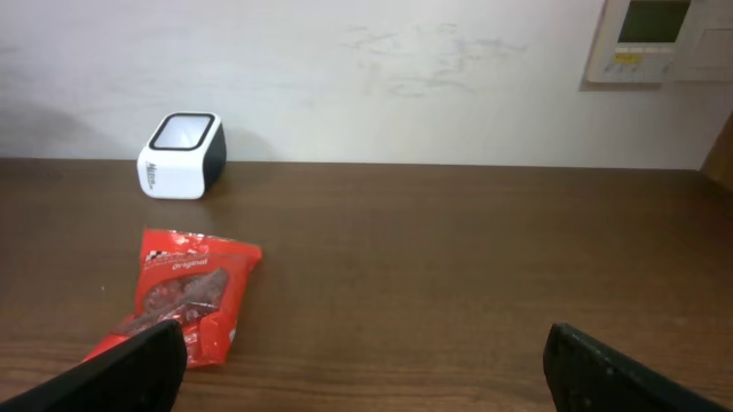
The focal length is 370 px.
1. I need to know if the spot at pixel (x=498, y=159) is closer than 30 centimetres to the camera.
no
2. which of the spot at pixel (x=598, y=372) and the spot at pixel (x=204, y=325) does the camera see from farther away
the spot at pixel (x=204, y=325)
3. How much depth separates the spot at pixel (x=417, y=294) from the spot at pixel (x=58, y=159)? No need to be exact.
28 centimetres
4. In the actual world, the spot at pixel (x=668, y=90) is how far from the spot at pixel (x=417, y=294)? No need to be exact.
53 centimetres
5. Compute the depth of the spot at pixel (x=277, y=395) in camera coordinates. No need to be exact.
26 centimetres
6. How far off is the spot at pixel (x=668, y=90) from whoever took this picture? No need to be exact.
56 centimetres
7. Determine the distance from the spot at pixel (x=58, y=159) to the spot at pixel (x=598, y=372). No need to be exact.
81 centimetres
